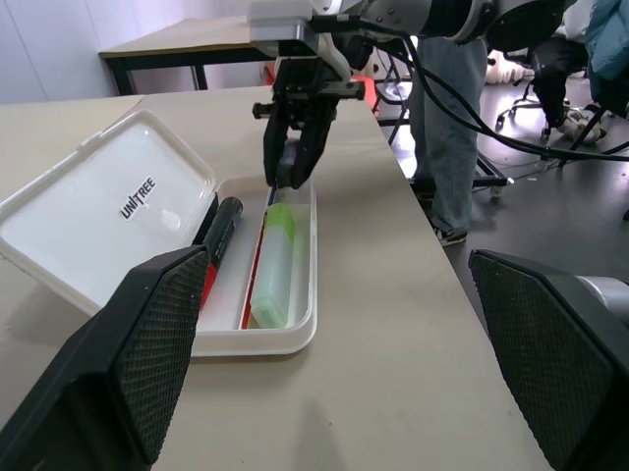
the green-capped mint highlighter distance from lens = 0.233 m
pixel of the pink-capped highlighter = Not found
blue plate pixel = Not in this picture
